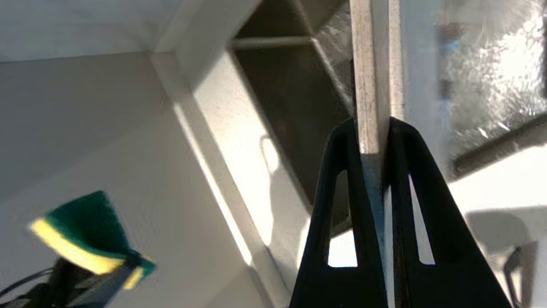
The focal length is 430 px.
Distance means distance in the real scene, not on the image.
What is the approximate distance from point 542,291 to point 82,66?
1232mm

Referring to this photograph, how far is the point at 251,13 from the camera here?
0.785m

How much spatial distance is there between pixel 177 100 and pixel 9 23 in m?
0.332

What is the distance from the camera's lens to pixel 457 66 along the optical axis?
0.690 metres

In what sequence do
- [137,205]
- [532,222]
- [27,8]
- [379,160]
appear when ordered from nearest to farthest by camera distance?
[379,160], [532,222], [27,8], [137,205]

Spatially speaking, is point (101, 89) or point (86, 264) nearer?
point (86, 264)

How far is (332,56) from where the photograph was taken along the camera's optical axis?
2.990ft

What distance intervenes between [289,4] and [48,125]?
1.579ft

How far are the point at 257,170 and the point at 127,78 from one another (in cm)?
34.1

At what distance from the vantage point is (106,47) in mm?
919

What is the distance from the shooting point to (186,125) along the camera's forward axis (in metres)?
0.966

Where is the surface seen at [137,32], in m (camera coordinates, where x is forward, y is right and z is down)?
(0.909, -0.274, -0.247)

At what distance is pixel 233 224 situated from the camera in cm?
92.1

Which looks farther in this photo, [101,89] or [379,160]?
[101,89]

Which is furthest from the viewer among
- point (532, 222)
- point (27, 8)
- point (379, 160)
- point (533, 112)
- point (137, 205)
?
point (137, 205)

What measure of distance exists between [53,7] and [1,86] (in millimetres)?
174

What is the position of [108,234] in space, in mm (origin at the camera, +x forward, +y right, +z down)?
(392, -140, 69)

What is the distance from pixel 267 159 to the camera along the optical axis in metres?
0.848

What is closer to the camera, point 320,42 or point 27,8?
point 27,8

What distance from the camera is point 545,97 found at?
58.6 cm

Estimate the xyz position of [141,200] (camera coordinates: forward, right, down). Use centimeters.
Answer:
(84.3, -24.4, 8.6)

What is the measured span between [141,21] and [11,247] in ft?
1.505

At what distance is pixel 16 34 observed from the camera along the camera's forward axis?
773 mm
